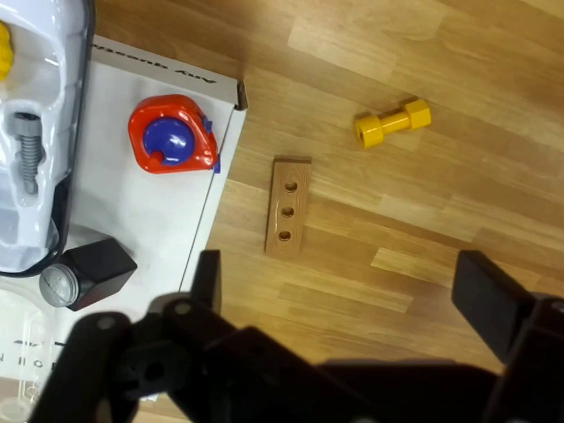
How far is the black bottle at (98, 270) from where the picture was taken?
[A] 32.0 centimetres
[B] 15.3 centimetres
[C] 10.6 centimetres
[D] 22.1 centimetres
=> [A]
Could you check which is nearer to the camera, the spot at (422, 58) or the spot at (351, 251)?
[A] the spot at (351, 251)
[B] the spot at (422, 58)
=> [B]
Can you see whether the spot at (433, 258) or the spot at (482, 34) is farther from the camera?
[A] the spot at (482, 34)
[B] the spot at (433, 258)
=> [B]
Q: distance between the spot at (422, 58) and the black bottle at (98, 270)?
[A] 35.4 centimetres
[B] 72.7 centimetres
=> [A]
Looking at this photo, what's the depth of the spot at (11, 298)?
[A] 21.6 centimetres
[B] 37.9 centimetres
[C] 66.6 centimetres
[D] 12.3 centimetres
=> [B]
